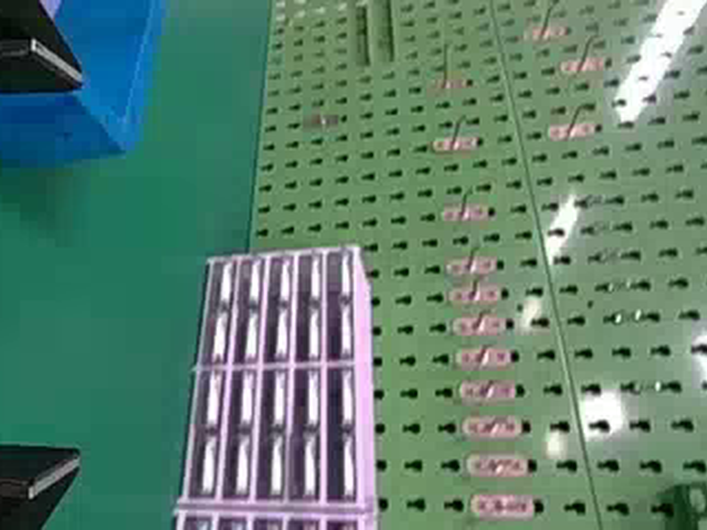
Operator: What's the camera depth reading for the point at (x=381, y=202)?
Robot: 0.865 m
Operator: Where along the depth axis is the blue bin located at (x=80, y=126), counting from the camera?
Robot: 0.300 m
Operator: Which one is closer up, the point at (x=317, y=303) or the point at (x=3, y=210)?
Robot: the point at (x=3, y=210)
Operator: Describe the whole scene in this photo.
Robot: A green surface fills the left side, with part of a blue bin at the upper left and dark gripper fingers at the left edge. A pale pinkish rack divided into many small compartments stands near the bottom center. Behind it is a green perforated panel with rows of pinkish hook mounts and bright light reflections.
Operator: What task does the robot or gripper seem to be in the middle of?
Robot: It seems to be moving over a workbench, perhaps to handle items in a bin or organizer, though it isn't clearly holding anything.
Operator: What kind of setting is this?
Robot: A green workbench beside a green pegboard
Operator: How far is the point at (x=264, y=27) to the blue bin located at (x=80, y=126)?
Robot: 0.893 m
